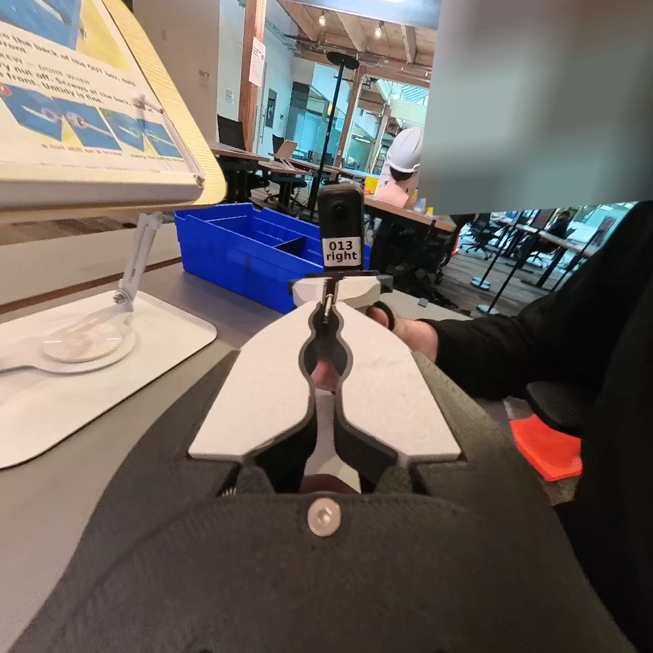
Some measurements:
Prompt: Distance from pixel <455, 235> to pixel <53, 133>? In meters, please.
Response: 2.33 m

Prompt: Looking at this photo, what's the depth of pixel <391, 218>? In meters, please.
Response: 1.60 m

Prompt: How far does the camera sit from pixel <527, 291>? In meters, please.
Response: 4.01 m

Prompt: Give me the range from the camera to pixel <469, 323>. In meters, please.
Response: 0.38 m

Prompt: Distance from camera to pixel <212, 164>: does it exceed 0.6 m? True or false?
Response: false

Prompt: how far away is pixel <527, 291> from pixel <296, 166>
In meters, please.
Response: 3.85 m

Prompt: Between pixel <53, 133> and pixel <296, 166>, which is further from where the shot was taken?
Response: pixel <296, 166>

